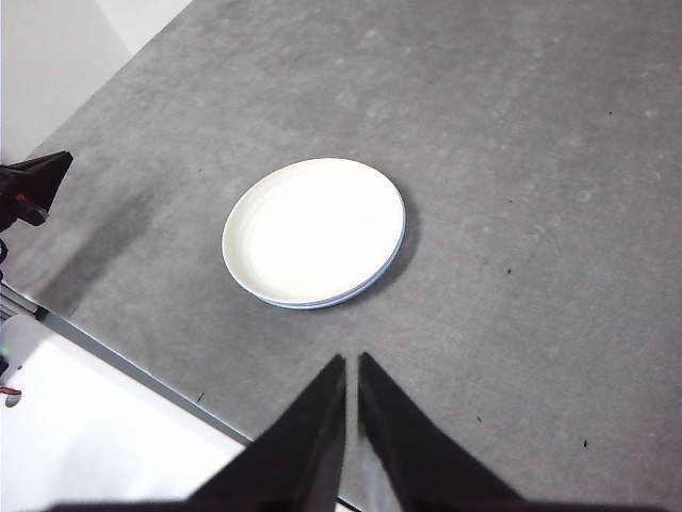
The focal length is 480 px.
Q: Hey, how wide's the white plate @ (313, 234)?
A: 203 mm
